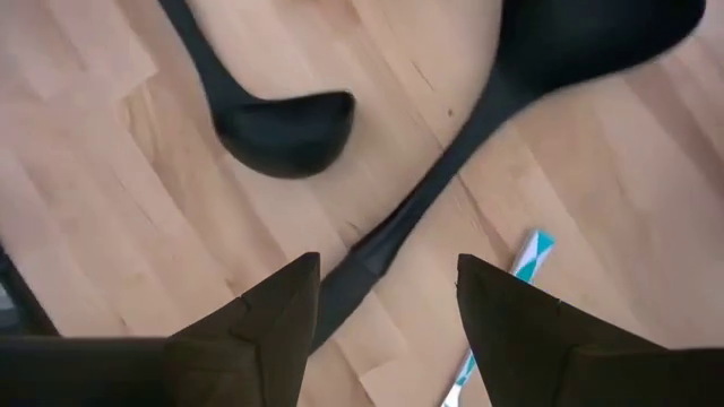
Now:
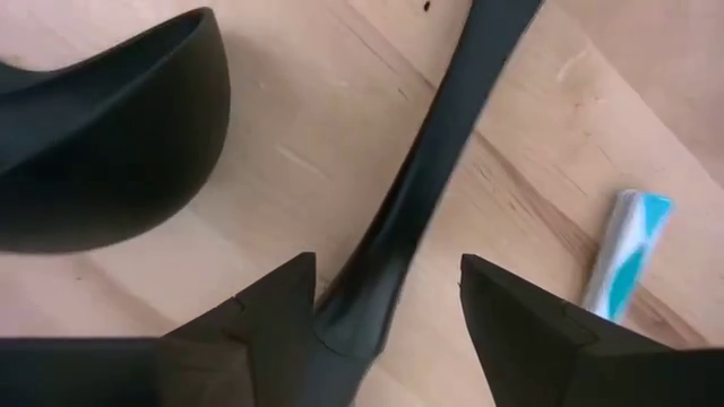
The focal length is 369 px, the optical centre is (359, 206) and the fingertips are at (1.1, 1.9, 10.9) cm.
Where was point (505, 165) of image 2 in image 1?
[472, 200]
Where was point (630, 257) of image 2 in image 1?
[526, 265]
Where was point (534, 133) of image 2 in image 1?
[490, 187]
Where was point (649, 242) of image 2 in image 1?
[538, 259]
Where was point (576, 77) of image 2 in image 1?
[517, 163]
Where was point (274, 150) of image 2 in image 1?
[359, 163]
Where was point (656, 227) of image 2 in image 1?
[543, 253]
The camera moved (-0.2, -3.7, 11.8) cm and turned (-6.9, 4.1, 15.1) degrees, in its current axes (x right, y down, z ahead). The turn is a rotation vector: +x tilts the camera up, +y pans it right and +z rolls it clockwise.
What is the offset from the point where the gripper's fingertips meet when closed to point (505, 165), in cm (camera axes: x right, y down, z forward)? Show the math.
Same point in image 1: (472, 200)
Lens distortion: small
Corrected for the turn = (472, 200) rotated by (6.9, -4.1, -15.1) degrees = (434, 130)
Disparity in x = 434 − 505 = -71 px
Pixels from centre = 434 − 359 = 75 px
Depth = (focal length × move right − pixels from centre × move ahead) ÷ disparity = (369 × (-0.2) − 75 × 11.8) ÷ (-71) = (-73.8 − 885) ÷ (-71) = -958.8 ÷ (-71) = 13.5 cm
Right of the camera = (x − centre x) × depth ÷ focal length = (505 − 359) × 13.5 ÷ 369 = 5.3 cm
Down from the camera = (y − centre y) × depth ÷ focal length = (165 − 206) × 13.5 ÷ 369 = -1.5 cm
From the fingertips = (right, down, depth) − fingertips = (5.3, -1.5, 13.5) − (1.1, 1.9, 10.9) = (4.2, -3.4, 2.6) cm
If I closed now, would that point be between the fingertips? no
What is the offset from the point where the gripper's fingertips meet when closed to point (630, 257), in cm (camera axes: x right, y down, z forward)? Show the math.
Same point in image 1: (526, 265)
Lens distortion: small
Corrected for the turn = (526, 265) rotated by (6.9, -4.1, -15.1) degrees = (498, 179)
Disparity in x = 498 − 630 = -132 px
Pixels from centre = 498 − 359 = 139 px
Depth = (focal length × move right − pixels from centre × move ahead) ÷ disparity = (369 × (-0.2) − 139 × 11.8) ÷ (-132) = (-73.8 − 1640.2) ÷ (-132) = -1714 ÷ (-132) = 13.0 cm
Right of the camera ≈ 9.7 cm
Down from the camera ≈ 1.8 cm
From the fingertips = (right, down, depth) − fingertips = (9.7, 1.8, 13.0) − (1.1, 1.9, 10.9) = (8.6, -0.1, 2.1) cm
If I closed now, would that point be between the fingertips? no
